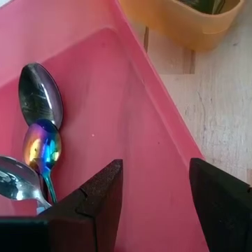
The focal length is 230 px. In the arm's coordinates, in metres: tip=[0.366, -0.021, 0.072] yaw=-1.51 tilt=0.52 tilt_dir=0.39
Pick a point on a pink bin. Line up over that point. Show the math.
Pink bin: pixel (113, 105)
Where the gripper would land: (166, 164)
Gap right in the picture: about -0.049 m
Gap up in the picture: about 0.054 m
Picture right, in the arm's axes = (cos(yaw), sin(yaw)) = (cos(-1.51), sin(-1.51)) = (0.061, -0.998)
Picture up, in the arm's axes = (-sin(yaw), cos(yaw)) = (0.998, 0.061)
Move = gap right * picture right + gap up * picture up = -0.049 * (0.061, -0.998) + 0.054 * (0.998, 0.061) = (0.051, 0.052) m
Goal = tip + move = (0.366, -0.021) + (0.051, 0.052) = (0.417, 0.031) m
Length of the move = sqrt(0.051^2 + 0.052^2) = 0.073 m
Lined up already (within 0.02 m)? 0.073 >= 0.02, so no
